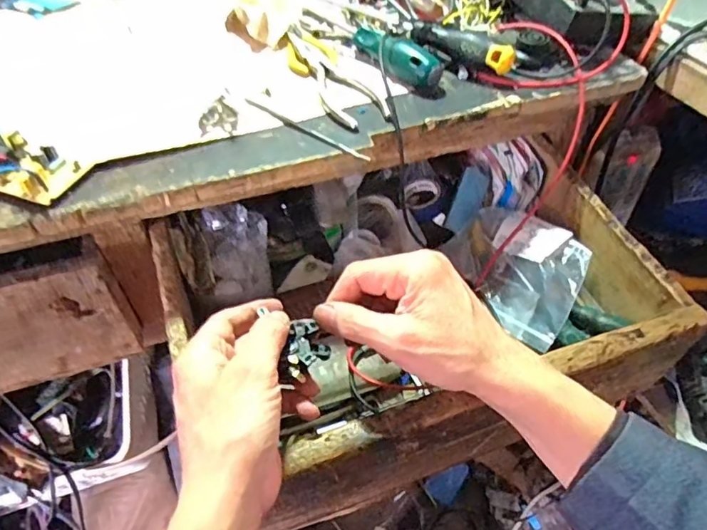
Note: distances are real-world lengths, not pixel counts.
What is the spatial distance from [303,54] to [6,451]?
0.70 meters

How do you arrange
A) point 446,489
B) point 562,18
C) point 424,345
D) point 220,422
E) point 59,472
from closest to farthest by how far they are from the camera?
point 220,422 → point 424,345 → point 562,18 → point 59,472 → point 446,489

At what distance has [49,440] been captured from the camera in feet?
2.59

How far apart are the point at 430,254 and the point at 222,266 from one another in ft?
0.71

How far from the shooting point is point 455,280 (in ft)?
1.12

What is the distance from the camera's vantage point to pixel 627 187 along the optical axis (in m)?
0.60

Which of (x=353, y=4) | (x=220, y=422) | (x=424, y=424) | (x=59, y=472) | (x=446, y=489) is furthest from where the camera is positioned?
(x=446, y=489)

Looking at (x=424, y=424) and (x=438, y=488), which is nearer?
(x=424, y=424)

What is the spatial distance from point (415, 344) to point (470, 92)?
246 millimetres

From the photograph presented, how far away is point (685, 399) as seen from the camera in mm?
656

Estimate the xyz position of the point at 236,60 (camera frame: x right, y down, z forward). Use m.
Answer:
(-0.108, -0.188, 0.492)

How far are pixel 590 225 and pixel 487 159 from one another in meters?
0.14

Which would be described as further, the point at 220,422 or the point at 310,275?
the point at 310,275

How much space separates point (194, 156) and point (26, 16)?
30.9 centimetres

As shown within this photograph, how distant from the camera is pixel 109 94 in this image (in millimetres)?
453

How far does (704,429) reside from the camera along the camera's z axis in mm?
640

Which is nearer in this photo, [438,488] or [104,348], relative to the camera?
[104,348]

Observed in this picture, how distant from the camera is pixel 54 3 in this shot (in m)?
0.56

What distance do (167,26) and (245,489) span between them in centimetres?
45.0

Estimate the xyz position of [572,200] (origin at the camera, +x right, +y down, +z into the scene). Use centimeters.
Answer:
(20.8, -6.1, 50.6)

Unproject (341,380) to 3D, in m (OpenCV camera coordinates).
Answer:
(-0.010, 0.098, 0.451)

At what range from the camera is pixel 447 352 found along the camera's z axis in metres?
0.32

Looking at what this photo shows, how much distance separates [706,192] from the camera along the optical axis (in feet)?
2.40
